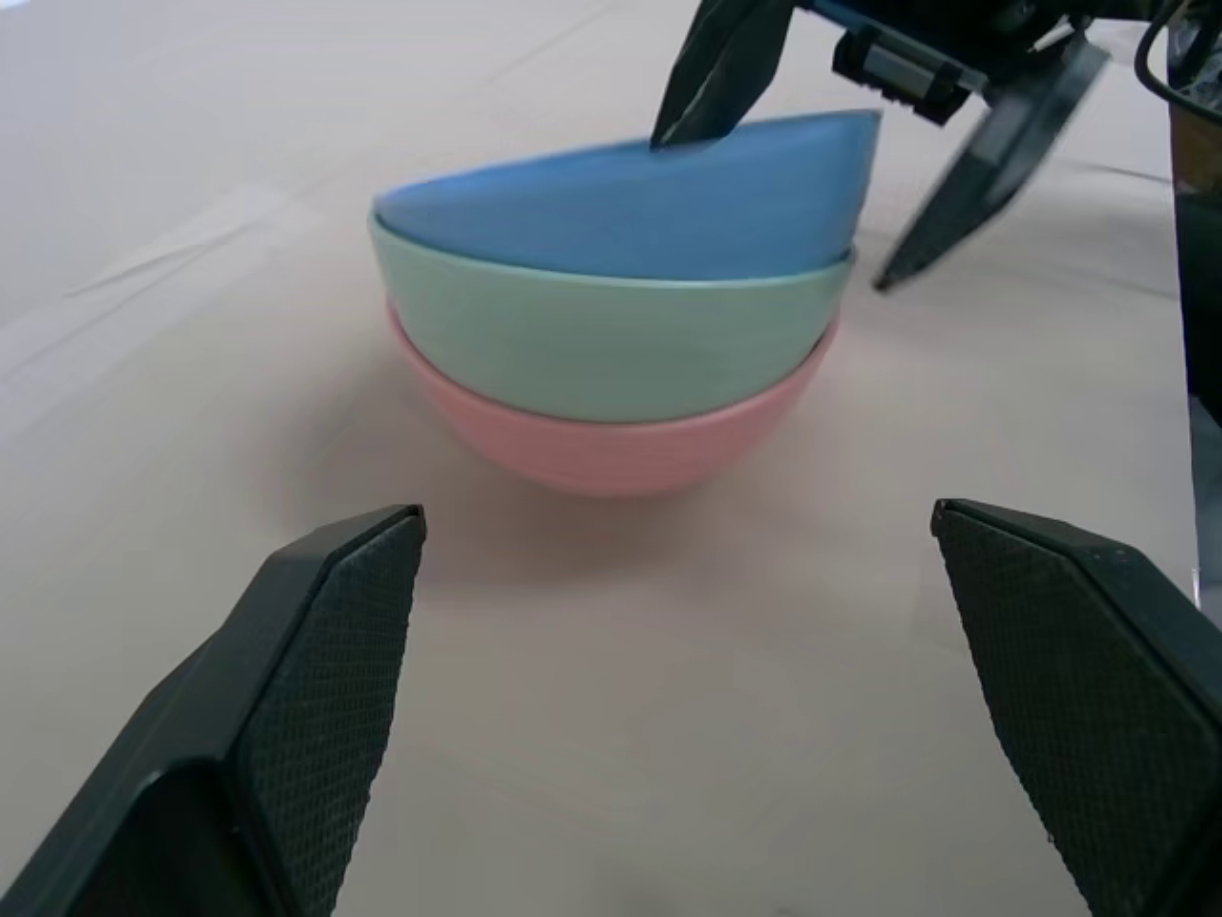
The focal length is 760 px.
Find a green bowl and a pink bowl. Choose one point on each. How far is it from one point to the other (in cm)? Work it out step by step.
Green bowl: at (558, 344), depth ≈ 17.1 cm
Pink bowl: at (596, 459), depth ≈ 19.2 cm
Offset in the image plane ≈ 2.7 cm
Depth offset = 19.2 − 17.1 = 2.1 cm
Distance = √(offset in the image plane² + depth offset²) = √(2.7² + 2.1²) = 3.4 cm
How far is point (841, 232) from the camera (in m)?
0.185
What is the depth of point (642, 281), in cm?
16.3
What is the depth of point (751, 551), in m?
0.222
